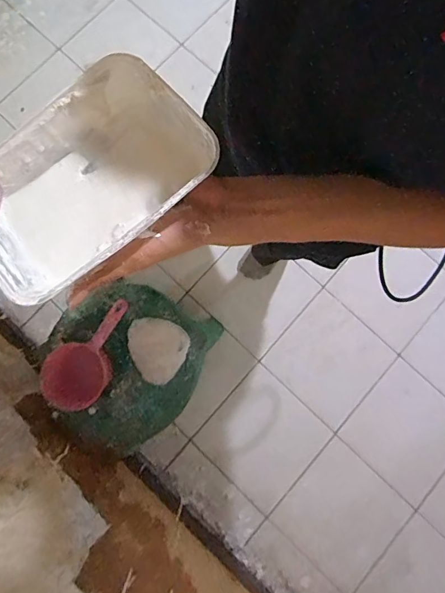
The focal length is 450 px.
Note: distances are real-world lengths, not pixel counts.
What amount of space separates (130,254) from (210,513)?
1.210 meters

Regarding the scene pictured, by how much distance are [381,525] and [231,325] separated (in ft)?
2.360

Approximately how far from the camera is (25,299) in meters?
0.295

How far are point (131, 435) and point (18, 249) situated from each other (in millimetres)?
899

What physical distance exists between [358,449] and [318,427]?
0.257m

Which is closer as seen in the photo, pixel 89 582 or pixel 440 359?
pixel 89 582

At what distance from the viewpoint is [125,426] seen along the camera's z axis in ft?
3.790

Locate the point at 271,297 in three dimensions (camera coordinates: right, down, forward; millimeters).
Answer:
(153, -11, 1420)

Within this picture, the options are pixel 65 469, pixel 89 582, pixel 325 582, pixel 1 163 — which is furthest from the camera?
pixel 325 582

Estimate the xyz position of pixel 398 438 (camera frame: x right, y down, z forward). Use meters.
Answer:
(0.571, 0.436, 1.536)

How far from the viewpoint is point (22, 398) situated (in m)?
1.125

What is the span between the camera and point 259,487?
1391mm

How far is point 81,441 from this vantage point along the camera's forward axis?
1.119 m

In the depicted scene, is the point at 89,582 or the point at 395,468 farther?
the point at 395,468

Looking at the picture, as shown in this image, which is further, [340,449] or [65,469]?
[340,449]

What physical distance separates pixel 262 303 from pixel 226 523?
0.609 metres

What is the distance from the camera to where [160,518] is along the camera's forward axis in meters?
1.207

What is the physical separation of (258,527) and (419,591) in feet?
1.650

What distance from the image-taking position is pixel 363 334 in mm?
1383

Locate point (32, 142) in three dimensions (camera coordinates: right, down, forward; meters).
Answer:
(-0.140, -0.115, 0.316)

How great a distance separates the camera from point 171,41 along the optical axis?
1.449 meters

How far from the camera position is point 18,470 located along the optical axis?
0.948 metres

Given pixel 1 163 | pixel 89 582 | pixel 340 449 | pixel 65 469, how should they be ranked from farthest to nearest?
pixel 340 449 → pixel 65 469 → pixel 89 582 → pixel 1 163
